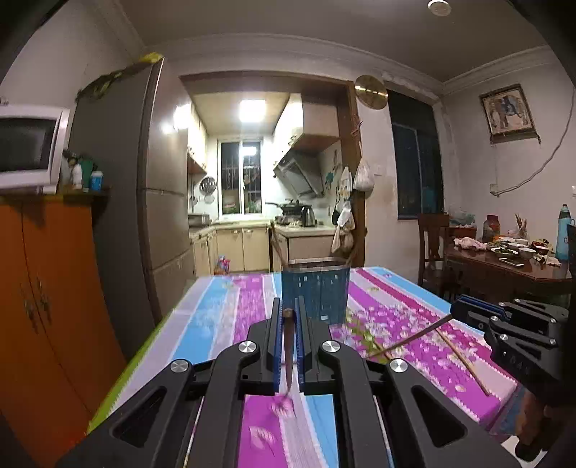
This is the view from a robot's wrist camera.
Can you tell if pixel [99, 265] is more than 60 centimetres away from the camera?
yes
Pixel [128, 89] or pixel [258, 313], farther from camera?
Pixel [128, 89] is the more distant one.
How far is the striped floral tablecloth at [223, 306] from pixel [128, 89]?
About 113.6 centimetres apart.
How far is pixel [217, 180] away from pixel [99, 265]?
Just about 304.0 centimetres.
